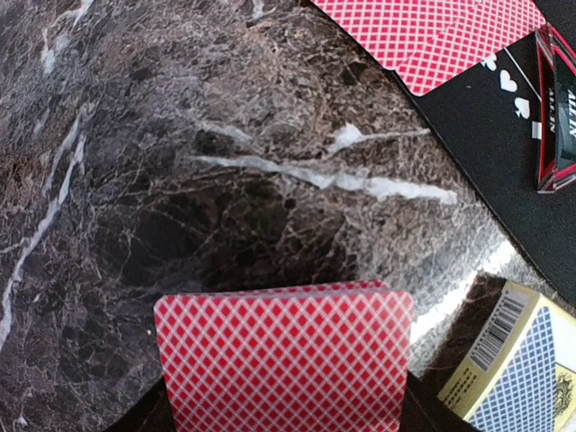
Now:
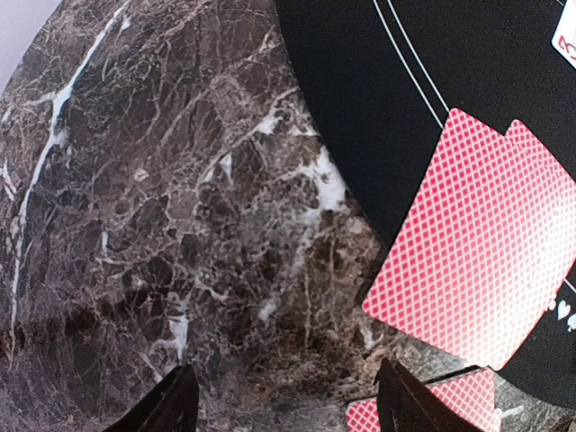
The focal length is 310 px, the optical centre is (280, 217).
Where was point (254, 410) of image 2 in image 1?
[111, 77]
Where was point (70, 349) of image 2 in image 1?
out of view
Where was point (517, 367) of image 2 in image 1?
[445, 112]
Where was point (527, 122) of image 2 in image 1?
out of view
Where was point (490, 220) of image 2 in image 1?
out of view
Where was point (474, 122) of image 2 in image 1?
out of view
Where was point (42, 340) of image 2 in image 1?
out of view
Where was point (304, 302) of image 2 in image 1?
out of view
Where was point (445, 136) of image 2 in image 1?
out of view
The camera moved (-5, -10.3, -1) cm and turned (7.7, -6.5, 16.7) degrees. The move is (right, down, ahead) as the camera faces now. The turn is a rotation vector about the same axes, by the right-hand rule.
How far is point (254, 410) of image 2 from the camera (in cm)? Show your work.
Match in image 1: (111, 77)
Lens distortion: too large to triangulate
Depth: about 11.5 cm
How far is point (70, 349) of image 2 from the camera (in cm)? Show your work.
Match in image 1: out of view, so can't triangulate
Depth: about 13.2 cm
